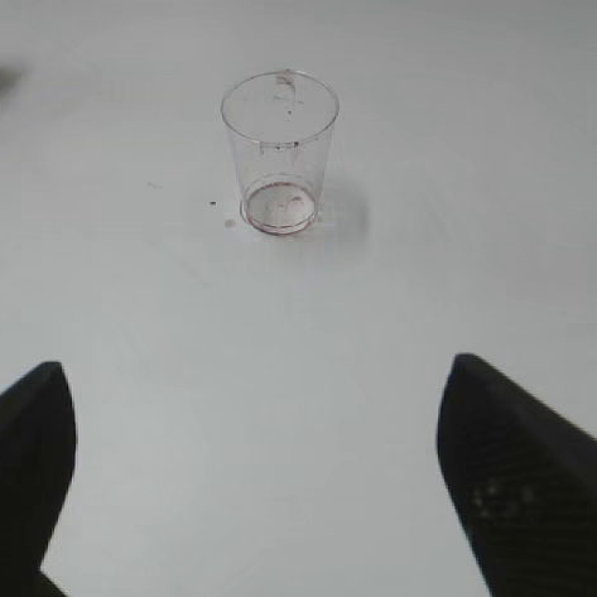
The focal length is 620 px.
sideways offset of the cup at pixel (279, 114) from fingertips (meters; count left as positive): -0.019
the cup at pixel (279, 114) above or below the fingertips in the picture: above
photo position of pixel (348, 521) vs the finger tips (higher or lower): lower
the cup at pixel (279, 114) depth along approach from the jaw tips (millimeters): 330
